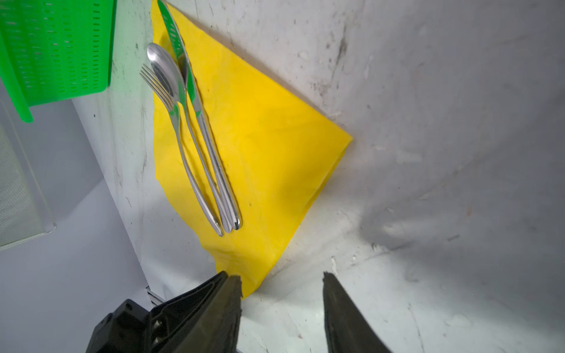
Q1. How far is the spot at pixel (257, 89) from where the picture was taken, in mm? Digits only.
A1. 118

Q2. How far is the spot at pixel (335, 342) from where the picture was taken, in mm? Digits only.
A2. 77

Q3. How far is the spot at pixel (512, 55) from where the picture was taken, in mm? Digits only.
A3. 60

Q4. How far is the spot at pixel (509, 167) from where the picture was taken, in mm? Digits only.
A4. 67

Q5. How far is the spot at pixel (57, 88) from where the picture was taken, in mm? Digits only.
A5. 245

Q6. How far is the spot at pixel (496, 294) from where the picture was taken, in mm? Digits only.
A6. 78

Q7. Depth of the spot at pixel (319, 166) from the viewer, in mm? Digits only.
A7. 107

